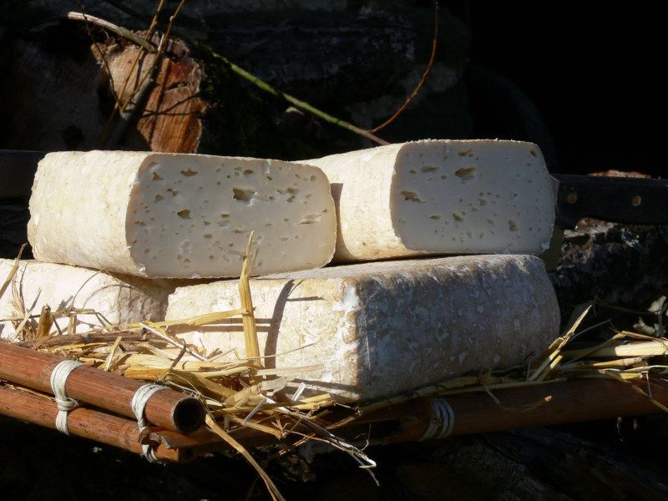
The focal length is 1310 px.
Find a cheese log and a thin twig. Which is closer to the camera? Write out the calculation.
Cheese log: at (384, 321), depth ≈ 78.6 cm
Thin twig: at (295, 100), depth ≈ 131.4 cm
Depths: 78.6 < 131.4
Closer to the camera: cheese log
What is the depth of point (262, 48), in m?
1.397
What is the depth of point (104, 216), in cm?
87.2
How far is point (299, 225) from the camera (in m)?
0.921
